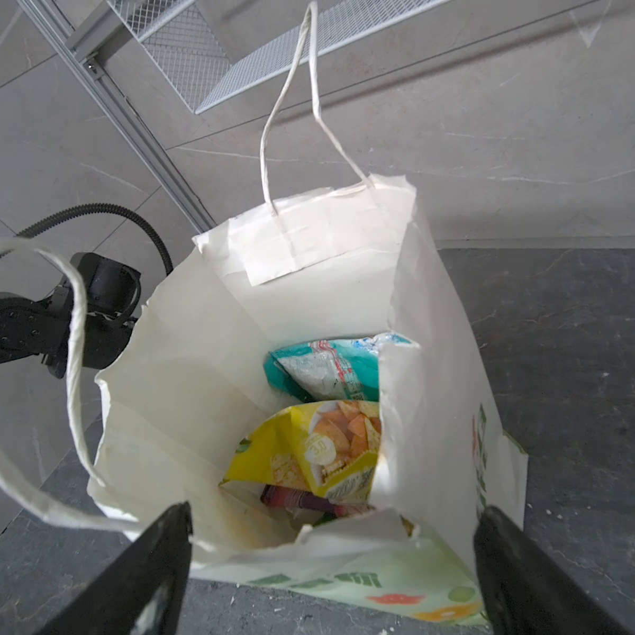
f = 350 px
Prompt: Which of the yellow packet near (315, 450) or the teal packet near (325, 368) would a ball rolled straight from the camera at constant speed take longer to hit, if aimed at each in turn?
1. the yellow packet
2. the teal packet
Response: 2. the teal packet

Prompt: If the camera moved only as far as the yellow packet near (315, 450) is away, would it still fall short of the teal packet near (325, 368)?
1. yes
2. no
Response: 1. yes

